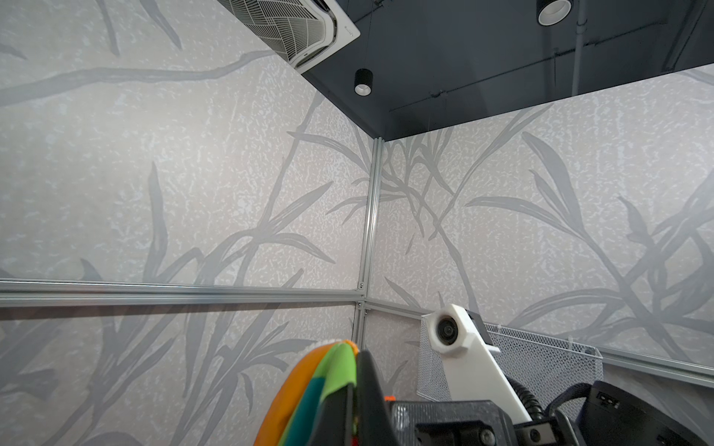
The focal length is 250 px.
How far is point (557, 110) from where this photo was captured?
0.66 metres

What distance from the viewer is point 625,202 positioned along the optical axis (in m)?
0.55

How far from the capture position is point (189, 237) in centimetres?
48.4

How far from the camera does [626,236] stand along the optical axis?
1.764 ft

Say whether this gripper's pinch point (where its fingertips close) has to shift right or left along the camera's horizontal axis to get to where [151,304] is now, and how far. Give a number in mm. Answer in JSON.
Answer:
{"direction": "left", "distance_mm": 327}

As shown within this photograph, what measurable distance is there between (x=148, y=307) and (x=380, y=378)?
66.4cm

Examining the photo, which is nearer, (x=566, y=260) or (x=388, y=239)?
(x=566, y=260)

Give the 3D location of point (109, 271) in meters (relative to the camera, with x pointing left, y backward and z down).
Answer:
(0.389, -0.395, 0.073)

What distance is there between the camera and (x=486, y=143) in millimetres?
751

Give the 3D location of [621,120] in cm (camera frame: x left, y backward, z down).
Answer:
(-61.3, -57.5, -21.9)

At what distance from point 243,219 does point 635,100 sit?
0.93 metres

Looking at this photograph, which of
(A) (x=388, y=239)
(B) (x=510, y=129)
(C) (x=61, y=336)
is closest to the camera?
(C) (x=61, y=336)

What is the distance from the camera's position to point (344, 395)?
70 mm

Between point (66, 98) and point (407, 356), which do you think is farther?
point (407, 356)

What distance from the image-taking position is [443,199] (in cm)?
80.1

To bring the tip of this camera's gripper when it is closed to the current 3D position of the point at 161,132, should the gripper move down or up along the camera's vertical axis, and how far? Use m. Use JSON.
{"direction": "up", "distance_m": 0.201}

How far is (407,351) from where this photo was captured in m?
0.77

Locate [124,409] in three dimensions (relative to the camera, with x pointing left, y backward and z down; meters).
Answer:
(0.377, -0.406, 0.285)

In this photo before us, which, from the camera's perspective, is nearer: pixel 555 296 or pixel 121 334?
pixel 121 334

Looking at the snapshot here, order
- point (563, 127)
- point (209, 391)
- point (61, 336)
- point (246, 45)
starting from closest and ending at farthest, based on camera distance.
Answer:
point (61, 336) < point (209, 391) < point (246, 45) < point (563, 127)

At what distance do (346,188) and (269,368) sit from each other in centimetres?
53.3

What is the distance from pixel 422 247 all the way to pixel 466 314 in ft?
2.01

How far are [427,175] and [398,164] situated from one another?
0.13 meters

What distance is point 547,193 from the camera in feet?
2.09

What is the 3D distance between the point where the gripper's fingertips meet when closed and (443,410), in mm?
76

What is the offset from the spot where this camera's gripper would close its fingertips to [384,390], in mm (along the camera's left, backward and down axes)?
(-91, -697, 446)

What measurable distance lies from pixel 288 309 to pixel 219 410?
233mm
